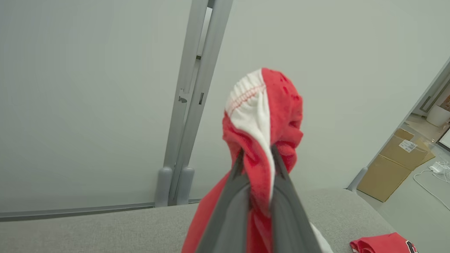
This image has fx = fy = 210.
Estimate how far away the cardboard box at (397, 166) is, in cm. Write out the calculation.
True size ~ 44.8 cm
Endpoints: (374, 197), (418, 139)
Size in the image = sqrt((418 - 374)**2 + (197 - 139)**2) = 73 px
Distance from the camera = focal length * true size / size in the image = 210 * 44.8 / 73 = 128.9 cm
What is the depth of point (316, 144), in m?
0.86
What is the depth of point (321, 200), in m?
0.57
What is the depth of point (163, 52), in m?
0.46
